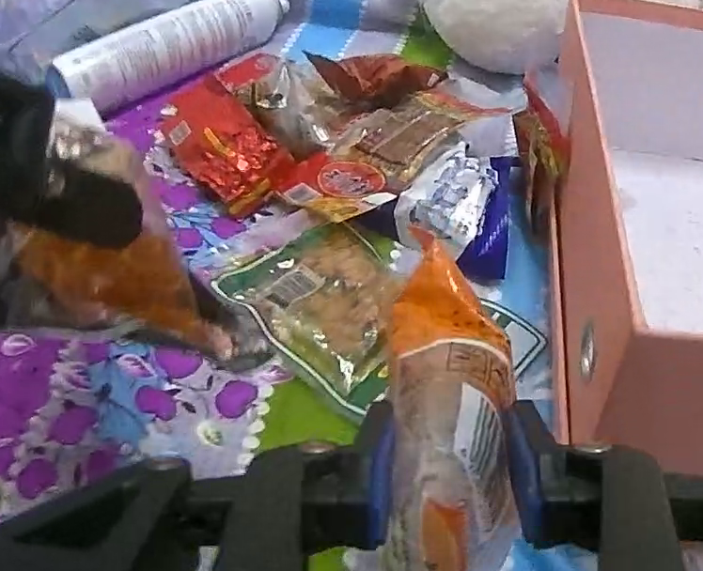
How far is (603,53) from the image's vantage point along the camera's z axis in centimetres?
42.4

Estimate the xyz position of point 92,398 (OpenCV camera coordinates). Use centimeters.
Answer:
(-12.2, 5.3, 30.8)

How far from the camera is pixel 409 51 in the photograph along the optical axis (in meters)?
0.582

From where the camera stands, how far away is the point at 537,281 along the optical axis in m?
0.373

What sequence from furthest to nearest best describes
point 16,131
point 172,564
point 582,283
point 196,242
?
point 196,242
point 582,283
point 16,131
point 172,564

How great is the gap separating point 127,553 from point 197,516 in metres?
0.019

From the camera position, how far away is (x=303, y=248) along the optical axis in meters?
0.377

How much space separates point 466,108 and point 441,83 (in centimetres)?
6.0

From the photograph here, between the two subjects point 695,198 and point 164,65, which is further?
point 164,65

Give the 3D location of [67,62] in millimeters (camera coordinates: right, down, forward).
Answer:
(-221, -165, 482)

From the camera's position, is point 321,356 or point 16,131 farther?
point 321,356

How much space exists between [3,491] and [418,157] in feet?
0.969

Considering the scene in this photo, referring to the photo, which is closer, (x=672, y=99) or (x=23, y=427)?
(x=23, y=427)

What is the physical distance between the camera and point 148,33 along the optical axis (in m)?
0.516

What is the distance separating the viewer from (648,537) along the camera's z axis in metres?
0.069

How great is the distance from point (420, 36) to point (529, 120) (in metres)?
0.253

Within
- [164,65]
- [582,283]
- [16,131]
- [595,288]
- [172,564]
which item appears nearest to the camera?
[172,564]

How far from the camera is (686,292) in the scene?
0.363 meters

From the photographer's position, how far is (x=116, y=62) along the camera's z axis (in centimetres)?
49.8

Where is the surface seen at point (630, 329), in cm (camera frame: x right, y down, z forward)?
(7.8, 1.3, 18.5)

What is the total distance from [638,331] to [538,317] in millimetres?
173

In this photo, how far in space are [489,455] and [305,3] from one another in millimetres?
571

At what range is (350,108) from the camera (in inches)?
19.18
